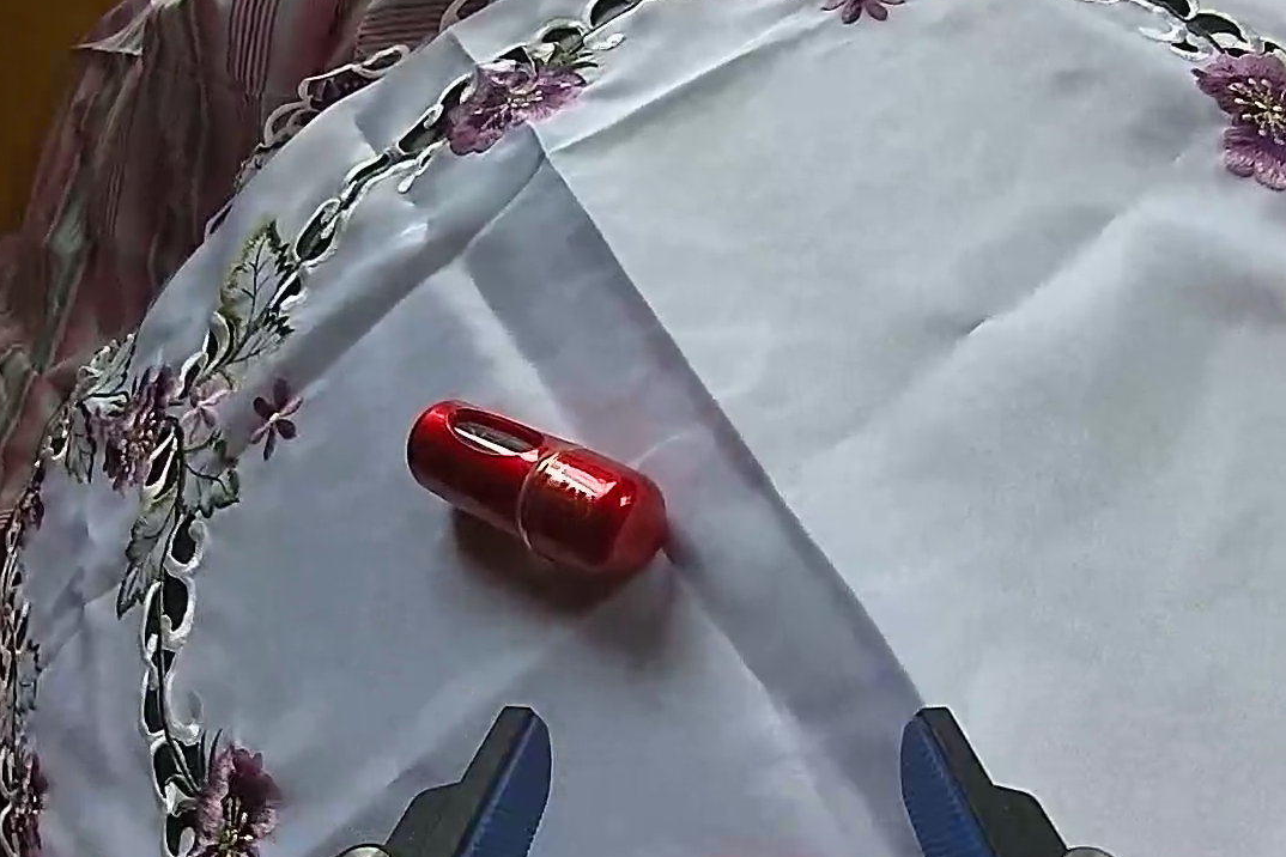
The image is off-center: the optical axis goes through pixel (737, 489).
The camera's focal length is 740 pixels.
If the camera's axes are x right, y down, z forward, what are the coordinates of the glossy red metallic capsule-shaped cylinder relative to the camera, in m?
(-0.040, -0.007, 0.155)
